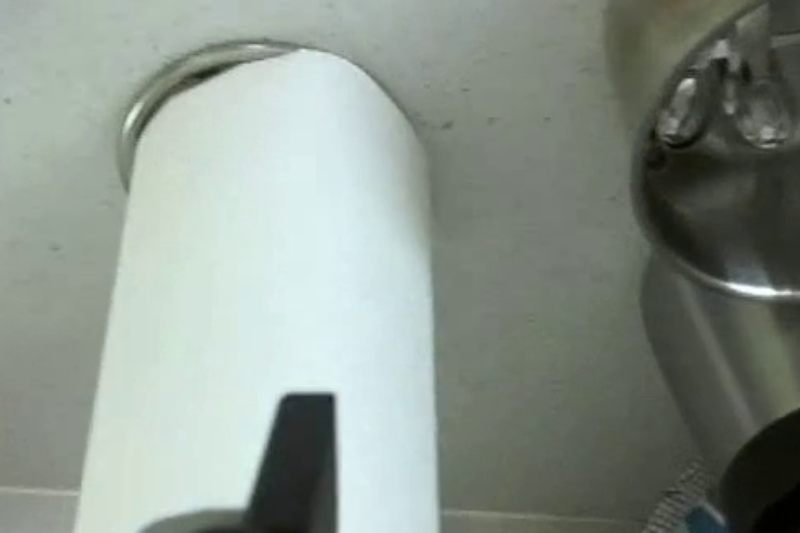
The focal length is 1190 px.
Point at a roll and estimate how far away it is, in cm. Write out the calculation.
Pixel: (271, 302)
Edge pixels: (110, 316), (432, 336)
Size in pixels = sqrt((432 - 110)^2 + (336 - 316)^2) = 323 px
Actual size ≈ 12.6 cm
Depth = focal length * actual size / size in pixels = 1190 * 12.6 / 323 = 46.4 cm
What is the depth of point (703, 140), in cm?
54.1
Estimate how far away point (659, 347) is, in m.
0.62
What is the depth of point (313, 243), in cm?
45.8
